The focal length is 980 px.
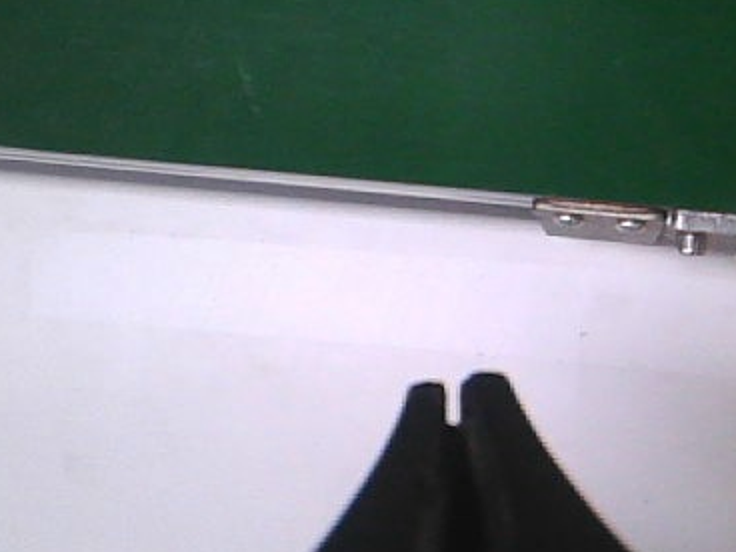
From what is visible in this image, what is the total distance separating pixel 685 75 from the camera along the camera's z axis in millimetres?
235

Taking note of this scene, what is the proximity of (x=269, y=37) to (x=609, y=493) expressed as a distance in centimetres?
16.9

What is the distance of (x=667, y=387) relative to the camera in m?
0.30

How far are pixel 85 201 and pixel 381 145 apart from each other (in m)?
0.14

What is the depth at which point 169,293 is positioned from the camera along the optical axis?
337 mm

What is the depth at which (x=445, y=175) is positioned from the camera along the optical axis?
0.809 ft

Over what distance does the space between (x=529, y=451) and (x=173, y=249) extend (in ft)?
0.84

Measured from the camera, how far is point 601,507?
30.3 centimetres

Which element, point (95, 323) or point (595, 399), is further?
point (95, 323)

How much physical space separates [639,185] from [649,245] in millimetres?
67

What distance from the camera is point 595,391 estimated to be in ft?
1.00

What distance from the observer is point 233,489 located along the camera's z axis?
1.082 feet

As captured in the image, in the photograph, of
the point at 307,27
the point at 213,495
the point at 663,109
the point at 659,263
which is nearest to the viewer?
the point at 663,109

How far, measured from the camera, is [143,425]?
13.28 inches

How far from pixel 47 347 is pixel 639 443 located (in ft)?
0.65

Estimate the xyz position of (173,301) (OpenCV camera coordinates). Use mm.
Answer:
(-64, 8, 337)

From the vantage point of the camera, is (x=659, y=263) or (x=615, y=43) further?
(x=659, y=263)

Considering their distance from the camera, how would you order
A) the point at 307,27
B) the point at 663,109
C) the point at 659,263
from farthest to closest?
the point at 659,263 → the point at 307,27 → the point at 663,109

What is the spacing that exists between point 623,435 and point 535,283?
0.05 metres

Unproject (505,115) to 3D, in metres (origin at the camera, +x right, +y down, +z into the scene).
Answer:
(0.034, -0.040, 0.244)

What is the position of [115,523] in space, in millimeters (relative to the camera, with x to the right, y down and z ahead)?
(-81, 79, 338)

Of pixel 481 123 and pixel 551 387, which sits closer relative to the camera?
pixel 481 123

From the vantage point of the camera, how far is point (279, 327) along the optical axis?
1.078 ft
